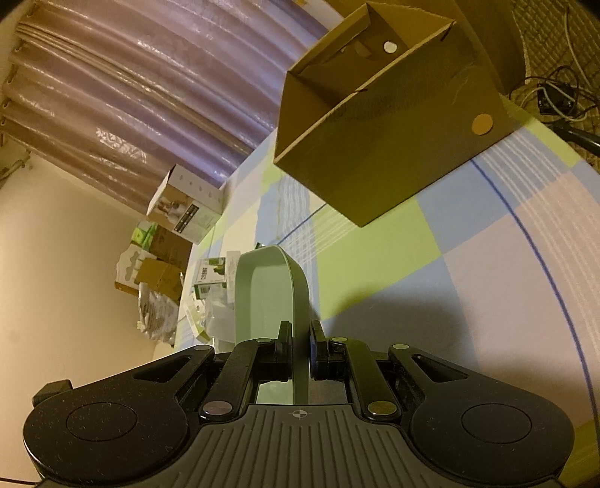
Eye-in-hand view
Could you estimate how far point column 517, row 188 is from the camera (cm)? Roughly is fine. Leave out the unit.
18
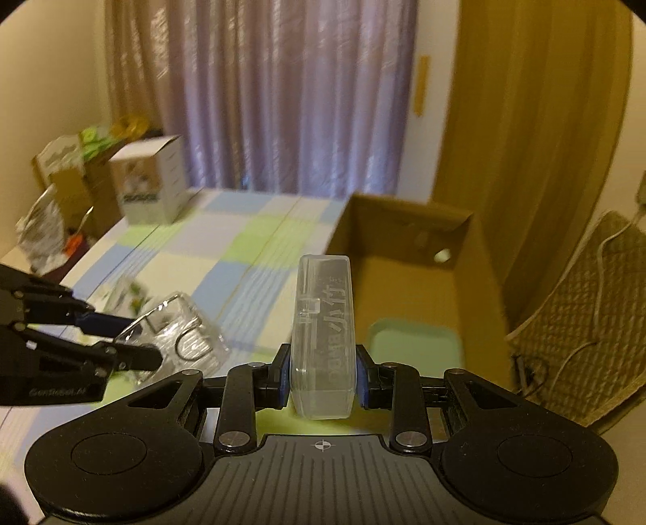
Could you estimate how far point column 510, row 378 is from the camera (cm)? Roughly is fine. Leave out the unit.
23
